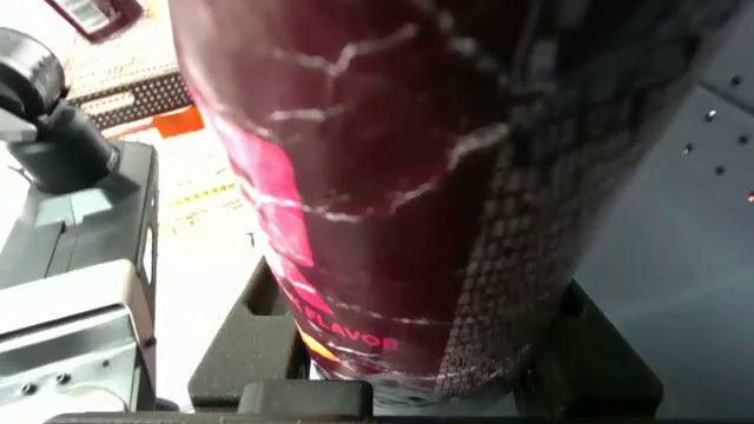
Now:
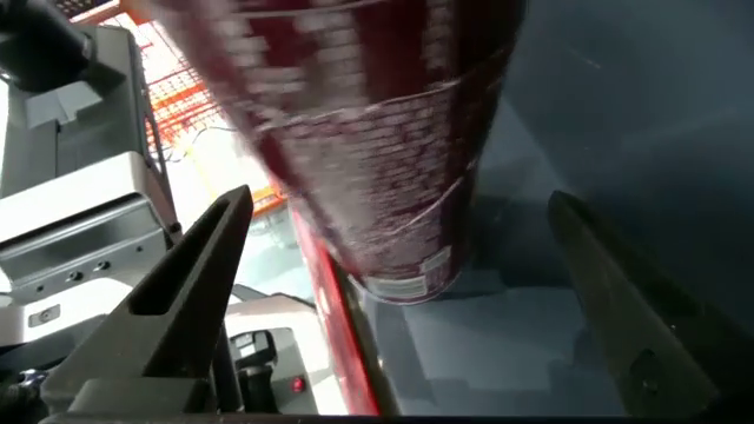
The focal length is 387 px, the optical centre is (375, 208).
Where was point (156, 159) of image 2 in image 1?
[148, 267]
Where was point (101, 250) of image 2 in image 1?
[65, 361]
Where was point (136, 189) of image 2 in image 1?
[120, 299]
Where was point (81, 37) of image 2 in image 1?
[110, 150]
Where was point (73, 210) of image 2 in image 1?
[49, 315]
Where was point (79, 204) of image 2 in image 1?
[57, 309]
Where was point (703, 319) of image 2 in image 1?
on the gripper
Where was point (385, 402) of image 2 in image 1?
out of view
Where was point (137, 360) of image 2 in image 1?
on the gripper
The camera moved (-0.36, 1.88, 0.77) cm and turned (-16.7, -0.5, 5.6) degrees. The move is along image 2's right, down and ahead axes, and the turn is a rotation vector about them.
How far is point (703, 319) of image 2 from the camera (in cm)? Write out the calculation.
Same point in image 1: it moves with the camera, so can't triangulate
Depth by eye: about 7.3 cm
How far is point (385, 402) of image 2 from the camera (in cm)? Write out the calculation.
Same point in image 1: out of view, so can't triangulate
Depth by eye: about 18.8 cm
